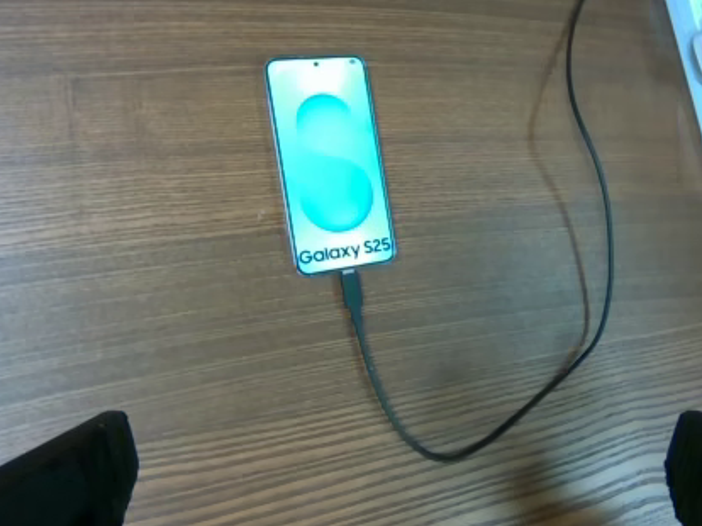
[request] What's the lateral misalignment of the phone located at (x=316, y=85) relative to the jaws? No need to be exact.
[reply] It's 6 centimeters to the left.
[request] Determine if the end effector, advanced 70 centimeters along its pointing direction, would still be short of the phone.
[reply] nope
